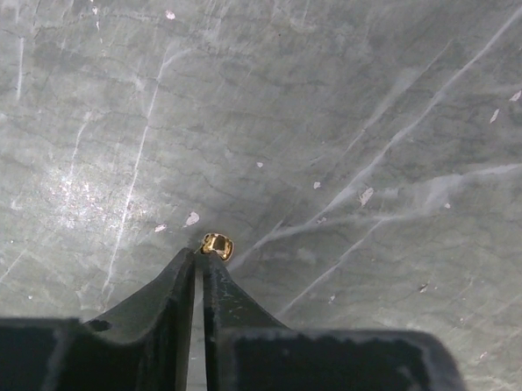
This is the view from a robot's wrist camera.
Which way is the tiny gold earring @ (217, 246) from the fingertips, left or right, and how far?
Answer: right: 0.3 inches
